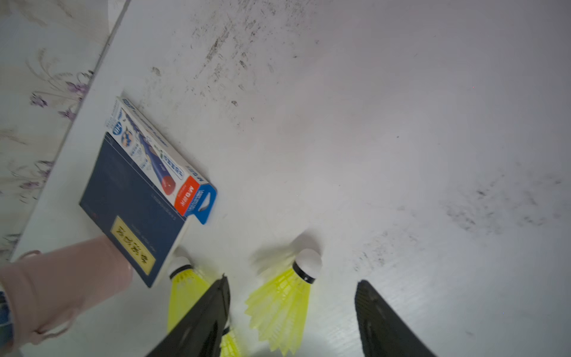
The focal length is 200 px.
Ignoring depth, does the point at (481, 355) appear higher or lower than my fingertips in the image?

Lower

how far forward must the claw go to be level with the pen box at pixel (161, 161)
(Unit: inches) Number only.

6.8

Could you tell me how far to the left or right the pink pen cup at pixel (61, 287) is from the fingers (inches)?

left 10.8

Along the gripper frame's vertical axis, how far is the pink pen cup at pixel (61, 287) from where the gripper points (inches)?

down 5.2

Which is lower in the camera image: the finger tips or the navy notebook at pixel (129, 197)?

The finger tips

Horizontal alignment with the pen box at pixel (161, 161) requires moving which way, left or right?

left

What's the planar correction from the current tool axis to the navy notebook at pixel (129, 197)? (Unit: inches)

left 9.0; down 2.6

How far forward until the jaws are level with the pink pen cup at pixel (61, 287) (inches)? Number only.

3.8

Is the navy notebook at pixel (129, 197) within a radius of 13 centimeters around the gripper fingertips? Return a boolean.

False

